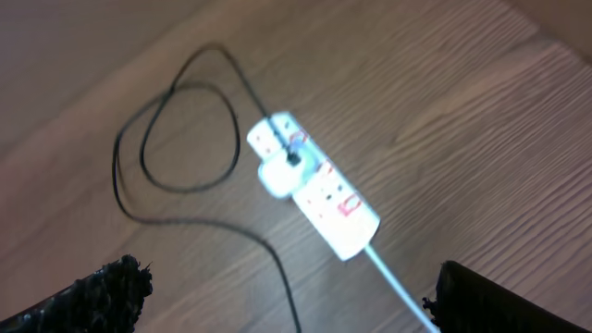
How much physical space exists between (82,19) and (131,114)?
0.765 ft

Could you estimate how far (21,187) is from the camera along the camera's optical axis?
0.474m

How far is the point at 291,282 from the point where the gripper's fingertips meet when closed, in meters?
0.303

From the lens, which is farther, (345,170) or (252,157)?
(252,157)

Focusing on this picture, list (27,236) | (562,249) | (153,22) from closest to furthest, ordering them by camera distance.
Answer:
(562,249), (27,236), (153,22)

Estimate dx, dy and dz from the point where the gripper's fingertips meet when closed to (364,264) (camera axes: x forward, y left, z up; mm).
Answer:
(272, -88, -87)

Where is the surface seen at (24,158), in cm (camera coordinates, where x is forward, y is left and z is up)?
(48.7, 44.1, 1.0)

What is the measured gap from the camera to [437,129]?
394 mm

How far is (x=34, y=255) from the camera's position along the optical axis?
442 mm

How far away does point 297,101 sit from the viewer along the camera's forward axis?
0.435m

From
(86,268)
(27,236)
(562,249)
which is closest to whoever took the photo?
(562,249)

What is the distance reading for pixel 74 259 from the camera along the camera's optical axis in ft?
1.412

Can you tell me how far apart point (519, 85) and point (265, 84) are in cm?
34.5

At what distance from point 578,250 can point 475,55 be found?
0.268 meters

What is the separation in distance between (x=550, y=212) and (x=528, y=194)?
2.9 centimetres

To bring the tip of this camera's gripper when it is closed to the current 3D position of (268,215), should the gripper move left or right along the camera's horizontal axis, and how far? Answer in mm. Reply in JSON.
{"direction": "left", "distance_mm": 33}

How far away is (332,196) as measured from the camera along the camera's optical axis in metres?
0.368

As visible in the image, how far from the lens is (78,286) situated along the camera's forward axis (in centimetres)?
7.0

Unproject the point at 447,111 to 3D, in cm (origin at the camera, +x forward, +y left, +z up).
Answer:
(39.8, -20.5, 7.1)

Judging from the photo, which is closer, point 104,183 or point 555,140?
point 555,140

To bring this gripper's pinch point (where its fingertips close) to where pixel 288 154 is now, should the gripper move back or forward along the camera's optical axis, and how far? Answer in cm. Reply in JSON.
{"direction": "forward", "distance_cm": 26.0}

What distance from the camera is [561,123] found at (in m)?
0.372

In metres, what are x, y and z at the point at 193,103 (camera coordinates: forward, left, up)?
(0.462, 0.154, 0.095)

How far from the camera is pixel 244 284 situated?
0.384m

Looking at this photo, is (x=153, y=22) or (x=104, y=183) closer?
(x=104, y=183)

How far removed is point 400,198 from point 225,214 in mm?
232

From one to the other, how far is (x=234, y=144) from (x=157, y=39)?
0.798 ft
